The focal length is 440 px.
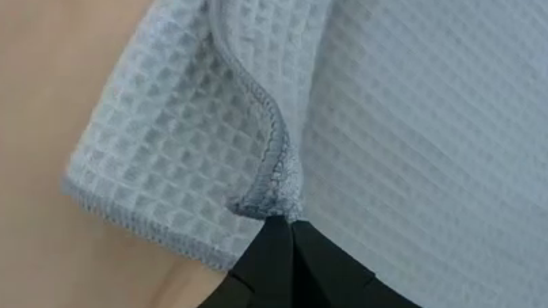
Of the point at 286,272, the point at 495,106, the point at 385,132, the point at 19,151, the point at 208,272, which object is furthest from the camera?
the point at 495,106

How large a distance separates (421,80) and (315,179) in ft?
0.227

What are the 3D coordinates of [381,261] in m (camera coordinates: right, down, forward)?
(0.049, 0.049, 0.205)

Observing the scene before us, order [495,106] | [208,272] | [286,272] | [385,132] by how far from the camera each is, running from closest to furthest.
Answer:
[286,272] < [208,272] < [385,132] < [495,106]

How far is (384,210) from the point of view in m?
0.204

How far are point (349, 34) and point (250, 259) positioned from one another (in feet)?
0.452

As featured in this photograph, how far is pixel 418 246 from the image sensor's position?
211mm

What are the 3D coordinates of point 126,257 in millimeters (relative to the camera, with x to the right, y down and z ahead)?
(-57, 40, 166)

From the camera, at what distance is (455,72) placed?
0.700 ft

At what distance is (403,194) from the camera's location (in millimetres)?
207

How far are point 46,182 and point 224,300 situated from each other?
117mm

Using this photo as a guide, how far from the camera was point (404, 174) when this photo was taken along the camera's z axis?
0.207m

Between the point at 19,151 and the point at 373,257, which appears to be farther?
the point at 373,257

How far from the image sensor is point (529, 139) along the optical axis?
0.231 meters

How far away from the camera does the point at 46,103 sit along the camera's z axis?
0.154 metres

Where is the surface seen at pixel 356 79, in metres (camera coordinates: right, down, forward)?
(0.036, -0.033, 0.196)

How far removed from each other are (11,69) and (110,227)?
0.067m

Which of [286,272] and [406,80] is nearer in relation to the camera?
[286,272]

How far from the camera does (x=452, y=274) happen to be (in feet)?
0.718

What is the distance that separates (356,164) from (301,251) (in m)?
0.115

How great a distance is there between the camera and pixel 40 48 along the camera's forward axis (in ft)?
0.501

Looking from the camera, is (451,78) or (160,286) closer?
(160,286)

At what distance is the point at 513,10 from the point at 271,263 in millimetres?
207
